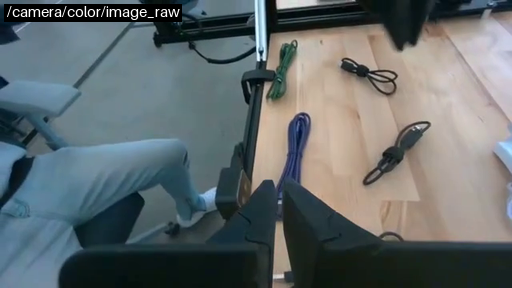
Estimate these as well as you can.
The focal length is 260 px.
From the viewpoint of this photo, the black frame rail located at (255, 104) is 43.8cm away.
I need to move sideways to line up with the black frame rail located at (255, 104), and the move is 0.8cm to the left.
